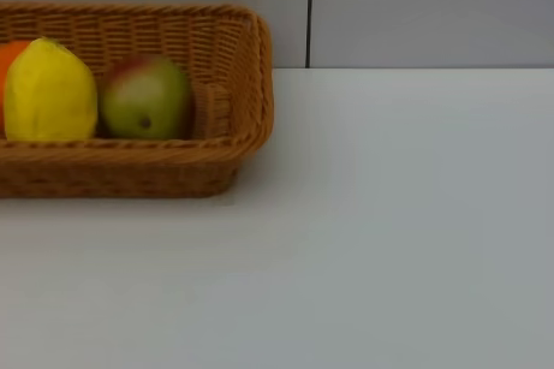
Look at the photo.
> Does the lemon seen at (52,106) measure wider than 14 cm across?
No.
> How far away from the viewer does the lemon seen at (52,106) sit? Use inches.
About 20.3 in.
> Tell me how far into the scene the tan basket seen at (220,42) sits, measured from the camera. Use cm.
About 63.5 cm.
